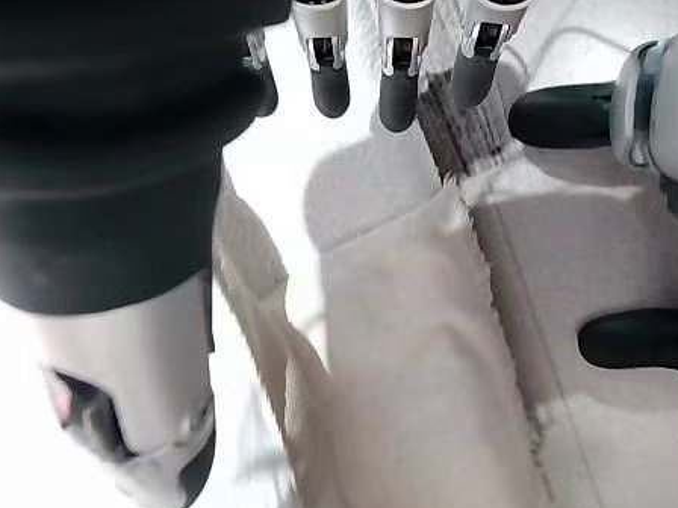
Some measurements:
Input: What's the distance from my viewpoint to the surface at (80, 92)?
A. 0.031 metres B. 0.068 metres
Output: B
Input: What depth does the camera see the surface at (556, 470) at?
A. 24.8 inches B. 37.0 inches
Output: A
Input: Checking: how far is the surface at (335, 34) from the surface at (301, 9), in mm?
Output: 17 millimetres
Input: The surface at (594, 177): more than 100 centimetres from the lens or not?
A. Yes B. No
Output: B
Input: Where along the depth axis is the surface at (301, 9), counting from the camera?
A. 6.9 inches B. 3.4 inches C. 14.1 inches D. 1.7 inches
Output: A
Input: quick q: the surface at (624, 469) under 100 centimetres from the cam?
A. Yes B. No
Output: A
